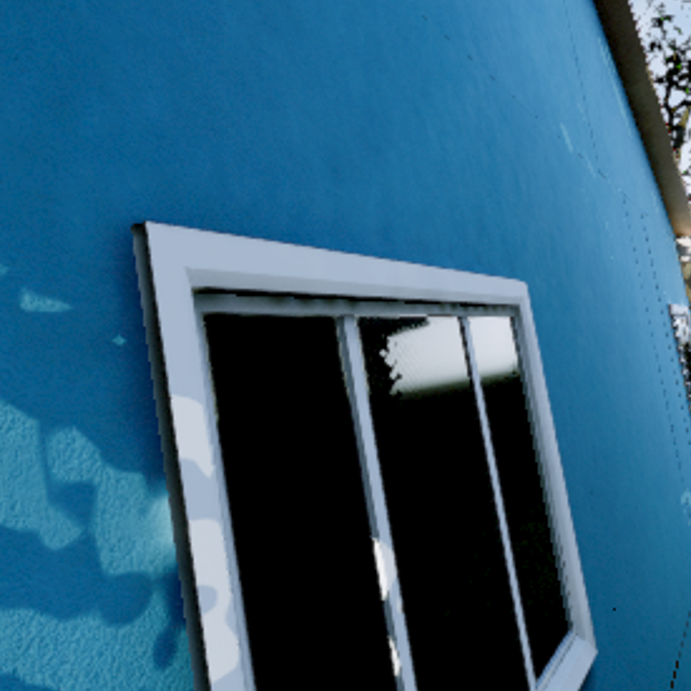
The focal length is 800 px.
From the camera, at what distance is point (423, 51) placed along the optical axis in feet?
8.44

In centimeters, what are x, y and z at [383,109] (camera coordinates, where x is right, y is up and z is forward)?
(11, 66, 220)

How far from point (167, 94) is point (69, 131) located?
0.25 metres

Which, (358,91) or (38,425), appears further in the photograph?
(358,91)

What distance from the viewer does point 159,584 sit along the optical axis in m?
1.24

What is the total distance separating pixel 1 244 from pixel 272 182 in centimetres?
65

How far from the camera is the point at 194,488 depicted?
1.28 metres

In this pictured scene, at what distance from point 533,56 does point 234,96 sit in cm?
296

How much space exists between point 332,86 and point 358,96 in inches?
5.1

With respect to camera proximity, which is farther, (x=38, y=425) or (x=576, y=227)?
(x=576, y=227)

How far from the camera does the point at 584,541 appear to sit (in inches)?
125

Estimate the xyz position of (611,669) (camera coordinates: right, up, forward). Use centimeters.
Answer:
(108, -129, 318)

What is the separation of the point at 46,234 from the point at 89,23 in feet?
1.20

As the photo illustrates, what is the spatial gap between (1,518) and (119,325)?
0.31 m

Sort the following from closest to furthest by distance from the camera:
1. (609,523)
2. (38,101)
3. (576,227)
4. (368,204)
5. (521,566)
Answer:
(38,101)
(368,204)
(521,566)
(609,523)
(576,227)

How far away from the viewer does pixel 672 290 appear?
8.06 metres

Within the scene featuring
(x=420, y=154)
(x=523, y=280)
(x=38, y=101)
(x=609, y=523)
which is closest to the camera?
(x=38, y=101)

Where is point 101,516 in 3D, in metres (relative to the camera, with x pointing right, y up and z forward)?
(-0.30, -0.21, 1.17)

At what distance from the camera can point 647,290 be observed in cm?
628

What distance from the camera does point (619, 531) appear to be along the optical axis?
375 centimetres

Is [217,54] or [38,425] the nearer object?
[38,425]

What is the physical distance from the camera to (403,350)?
2101mm

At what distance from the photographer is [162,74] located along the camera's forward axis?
56.0 inches
